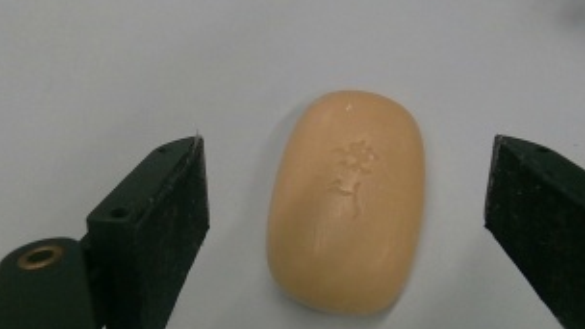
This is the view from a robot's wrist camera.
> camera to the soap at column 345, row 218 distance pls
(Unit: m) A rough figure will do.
0.15 m.
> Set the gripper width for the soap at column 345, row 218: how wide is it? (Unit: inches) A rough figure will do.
2 in.
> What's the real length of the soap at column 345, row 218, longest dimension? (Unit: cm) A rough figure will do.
9 cm.
